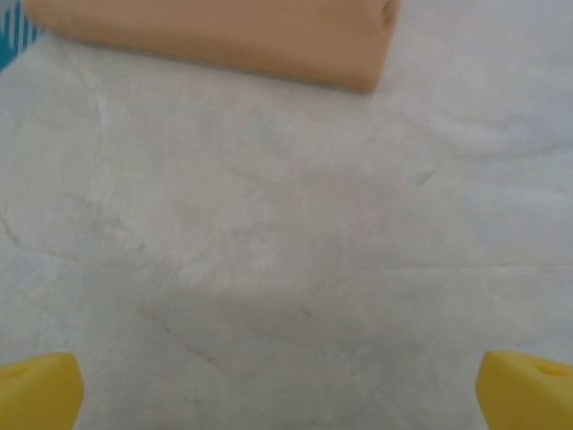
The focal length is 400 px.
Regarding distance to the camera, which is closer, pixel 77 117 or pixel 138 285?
pixel 138 285

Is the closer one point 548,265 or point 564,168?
point 548,265

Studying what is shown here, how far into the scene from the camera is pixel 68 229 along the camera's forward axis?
0.571ft

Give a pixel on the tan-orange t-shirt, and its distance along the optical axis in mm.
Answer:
(221,28), 230 mm

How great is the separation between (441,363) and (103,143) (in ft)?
0.612

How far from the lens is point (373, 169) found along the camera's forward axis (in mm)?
193

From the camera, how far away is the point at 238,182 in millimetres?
188

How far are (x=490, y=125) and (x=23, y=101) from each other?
258 millimetres

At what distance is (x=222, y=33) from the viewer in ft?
0.747

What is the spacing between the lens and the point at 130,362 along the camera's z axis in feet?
0.467

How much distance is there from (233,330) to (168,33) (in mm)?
176

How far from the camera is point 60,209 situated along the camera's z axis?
180 mm

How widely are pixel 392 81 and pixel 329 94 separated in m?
0.038

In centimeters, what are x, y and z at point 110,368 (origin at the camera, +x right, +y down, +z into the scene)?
(-6.5, 5.6, 14.1)

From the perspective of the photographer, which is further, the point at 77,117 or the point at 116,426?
the point at 77,117

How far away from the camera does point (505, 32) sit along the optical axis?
0.256m

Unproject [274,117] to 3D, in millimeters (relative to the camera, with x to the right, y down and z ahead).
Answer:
(-7, -52, 213)

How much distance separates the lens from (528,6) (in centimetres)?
27.2
